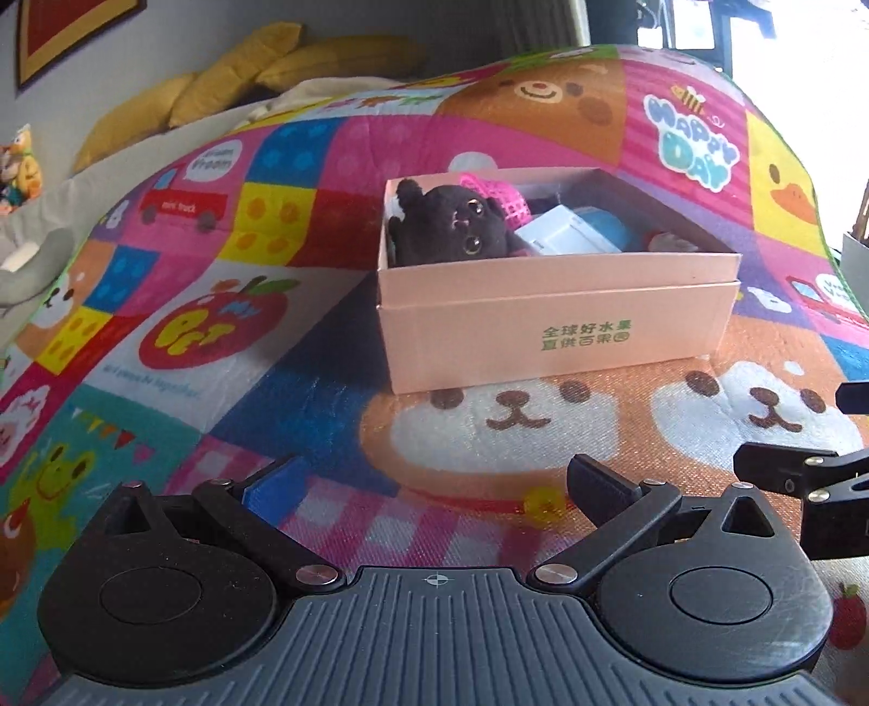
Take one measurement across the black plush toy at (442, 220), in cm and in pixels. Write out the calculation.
Physical span ≈ 6.8 cm
Edges: (387, 224), (505, 216)
Span in pixels = √((505 − 387)² + (224 − 216)²) = 118 px
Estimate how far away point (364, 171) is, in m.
0.366
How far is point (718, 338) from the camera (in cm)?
20.5
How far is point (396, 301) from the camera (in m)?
0.177
